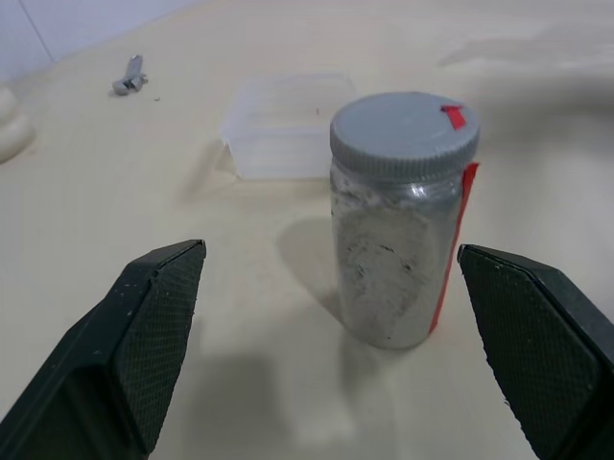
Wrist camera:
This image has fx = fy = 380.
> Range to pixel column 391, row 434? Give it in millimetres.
Approx. 150 millimetres
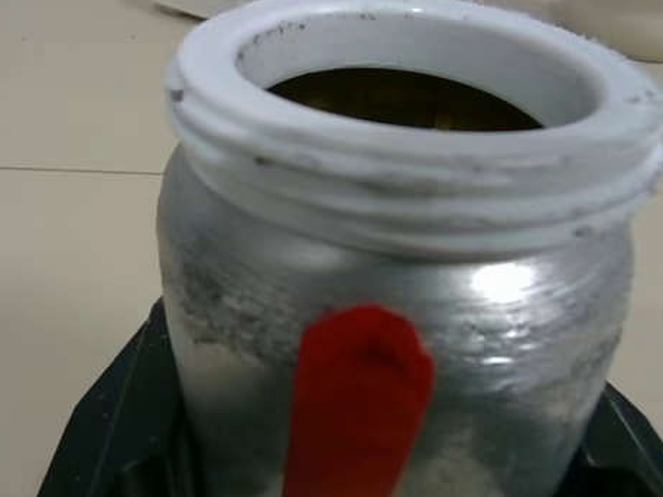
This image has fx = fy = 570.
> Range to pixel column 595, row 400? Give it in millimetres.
Approx. 62 millimetres
